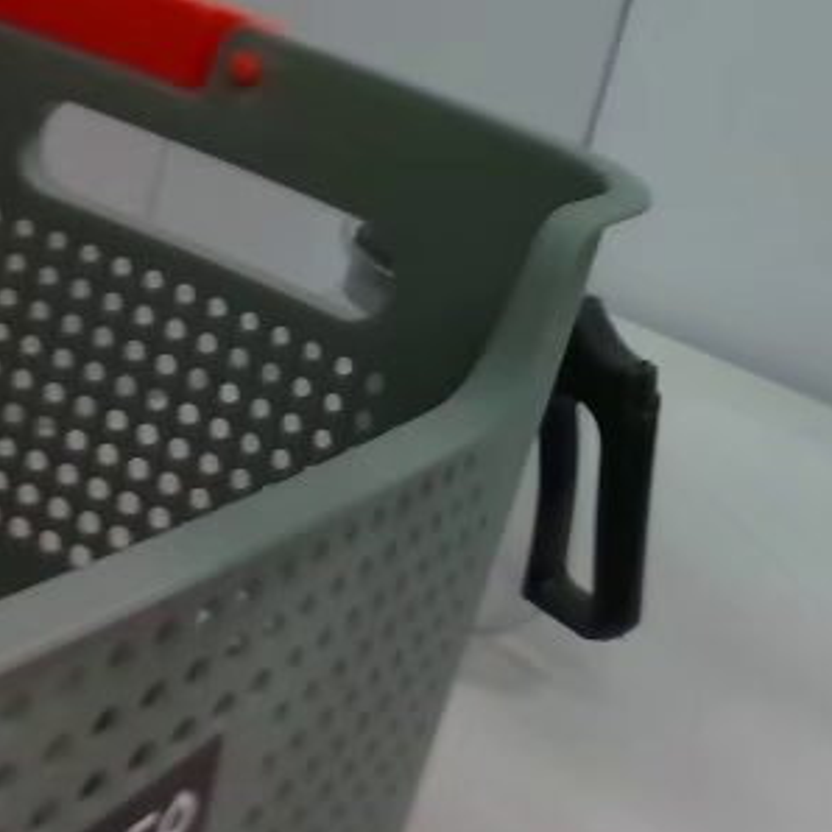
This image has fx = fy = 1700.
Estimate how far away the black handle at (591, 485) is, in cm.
55.6
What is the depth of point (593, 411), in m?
0.542
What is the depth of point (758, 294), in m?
0.989
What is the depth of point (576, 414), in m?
0.563
